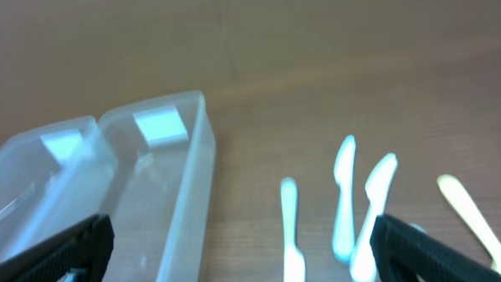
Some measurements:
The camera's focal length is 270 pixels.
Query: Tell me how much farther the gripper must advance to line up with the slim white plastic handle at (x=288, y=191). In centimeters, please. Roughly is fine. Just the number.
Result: 23
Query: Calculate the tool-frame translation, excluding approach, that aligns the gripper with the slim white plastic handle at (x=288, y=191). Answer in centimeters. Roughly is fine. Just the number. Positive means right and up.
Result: 7, -16
